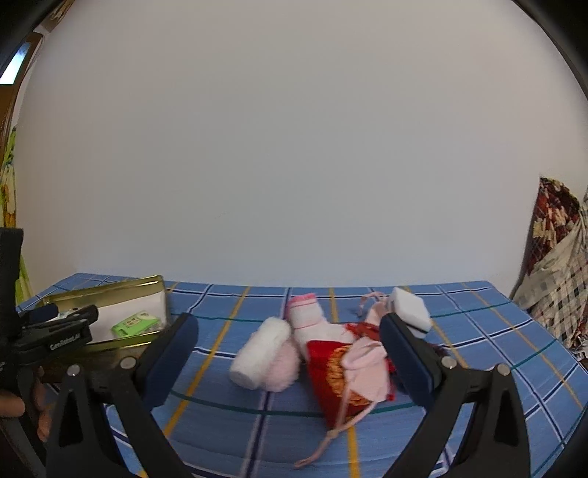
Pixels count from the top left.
1. Range to the white sponge block at [410, 307]? (in cm)
26.4 cm.
2. Which is farther away in this picture, the tray at [110, 291] or the white gauze roll at [261, 353]?
The tray.
3. Given the spot at pixel [308, 356] and the spot at pixel [275, 254], return the one closer to the camera.
The spot at pixel [308, 356].
4. Compare the depth of the pink-topped white sock at [309, 320] and the spot at pixel [376, 83]. Which is farther?
The spot at pixel [376, 83].
5. Please tell me the depth of the pink fluffy roll at [285, 368] as seen from the camera. (in cm)
19.0 cm.
6. What's the as-the-crow-flies distance from the white gauze roll at [261, 353] to the pink-topped white sock at [309, 320]? (in cm)
5.5 cm.
